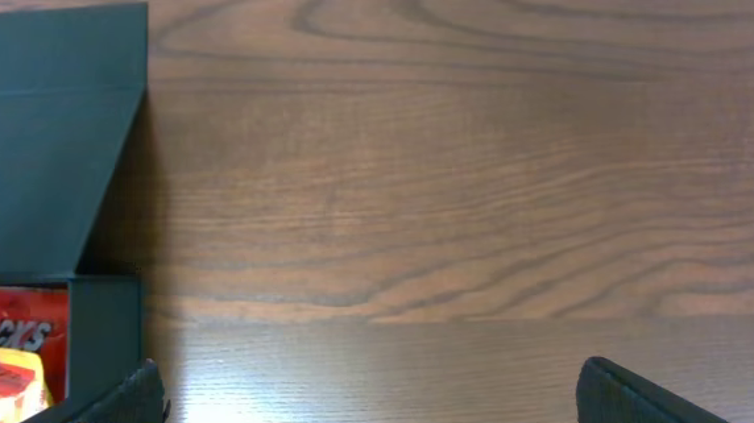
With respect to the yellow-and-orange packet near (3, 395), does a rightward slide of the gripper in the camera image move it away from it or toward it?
away from it
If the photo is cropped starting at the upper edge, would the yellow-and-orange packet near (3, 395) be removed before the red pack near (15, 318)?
no
